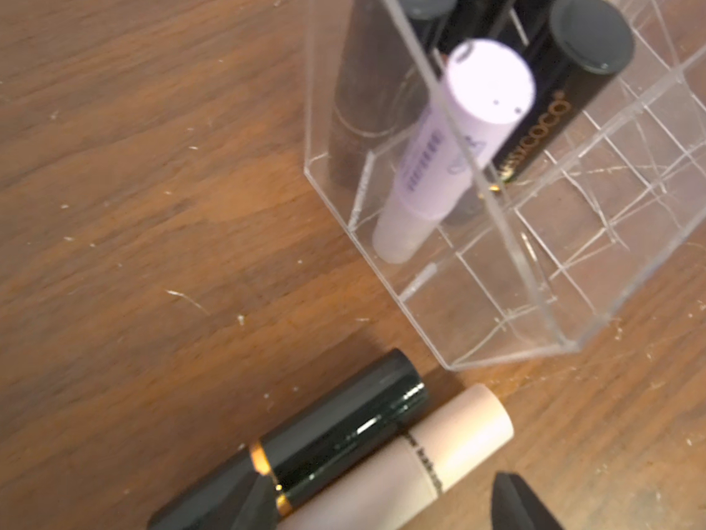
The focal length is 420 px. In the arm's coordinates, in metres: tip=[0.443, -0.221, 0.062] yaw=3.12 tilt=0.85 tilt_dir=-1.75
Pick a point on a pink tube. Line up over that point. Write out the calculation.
Pink tube: at (454, 440)
Going straight down, the gripper lands at: (363, 469)
Error right in the image ≈ 0.026 m
Error up in the image ≈ 0.008 m
Image right, in the arm's axes = (cos(yaw), sin(yaw)) = (cos(3.12), sin(3.12)) = (-1.000, 0.022)
Image up, in the arm's axes = (-sin(yaw), cos(yaw)) = (-0.022, -1.000)
Move = error right × image right + error up × image up = 0.026 × (-1.000, 0.022) + 0.008 × (-0.022, -1.000) = (-0.026, -0.007) m
Goal = tip + move = (0.443, -0.221) + (-0.026, -0.007) = (0.417, -0.228) m
Length of the move = √((-0.026)² + (-0.007)²) = 0.027 m
Lined up already (within 0.02 m)? 0.027 ≥ 0.02, so no
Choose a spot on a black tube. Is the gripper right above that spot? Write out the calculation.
Black tube: at (349, 419)
Going straight down, the gripper lands at: (363, 469)
Error right in the image ≈ -0.004 m
Error up in the image ≈ 0.013 m
Image right, in the arm's axes = (cos(yaw), sin(yaw)) = (cos(3.12), sin(3.12)) = (-1.000, 0.022)
Image up, in the arm's axes = (-sin(yaw), cos(yaw)) = (-0.022, -1.000)
Move = error right × image right + error up × image up = -0.004 × (-1.000, 0.022) + 0.013 × (-0.022, -1.000) = (0.004, -0.013) m
Goal = tip + move = (0.443, -0.221) + (0.004, -0.013) = (0.447, -0.234) m
Length of the move = √(0.004² + (-0.013)²) = 0.014 m
Lined up (within 0.02 m)? 0.014 < 0.02, so yes
